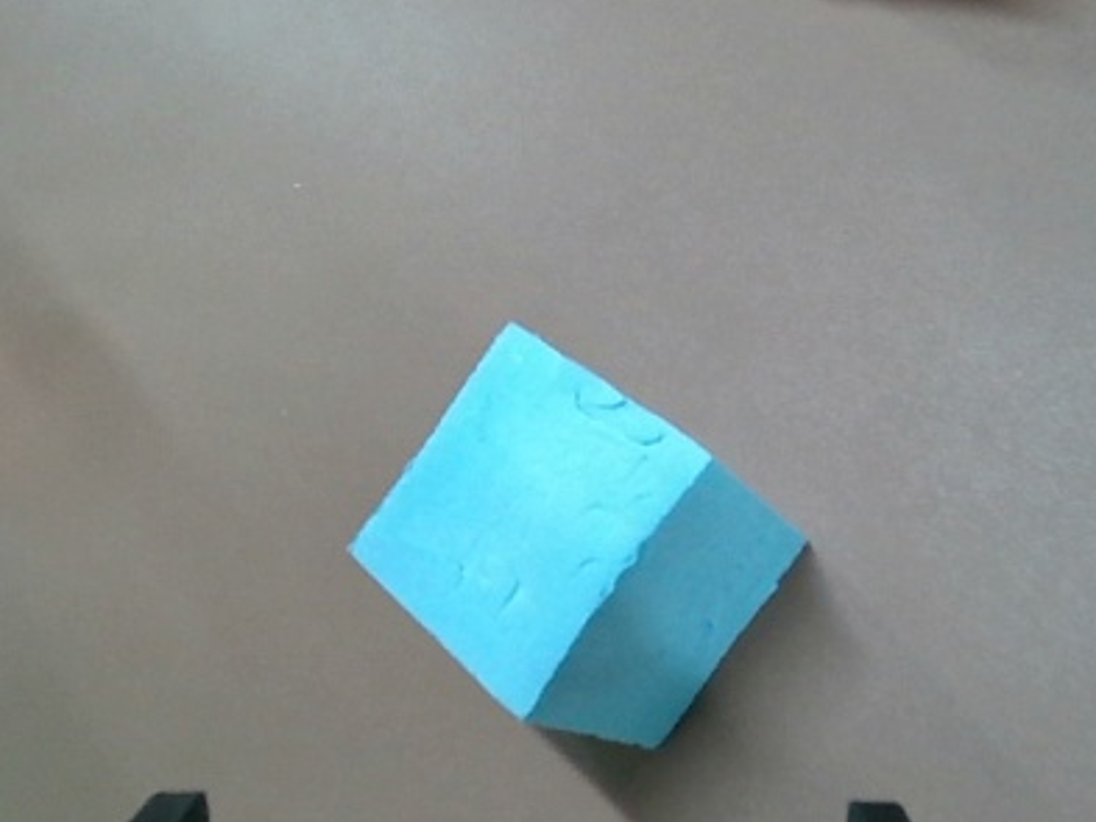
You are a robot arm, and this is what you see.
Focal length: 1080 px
### The blue block — how wide is it in reality? Tell me briefly.
Close to 0.084 m.

### Compute the depth of the blue block in camera coordinates. Tell me briefly.
Maybe 0.207 m.

